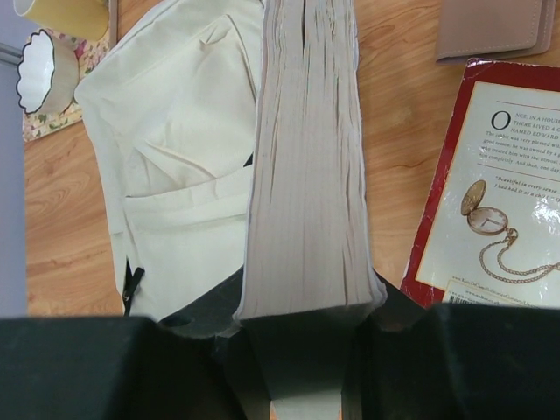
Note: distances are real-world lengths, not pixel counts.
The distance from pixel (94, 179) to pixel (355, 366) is 62.5 cm.
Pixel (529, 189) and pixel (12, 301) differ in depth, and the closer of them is pixel (529, 189).
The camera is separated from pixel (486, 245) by 25.5 cm.
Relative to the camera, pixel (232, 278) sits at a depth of 10.5 cm.
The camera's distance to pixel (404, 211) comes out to 31.0 cm.
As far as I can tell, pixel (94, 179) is 61.5 cm from the camera.
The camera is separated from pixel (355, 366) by 7.9 cm.
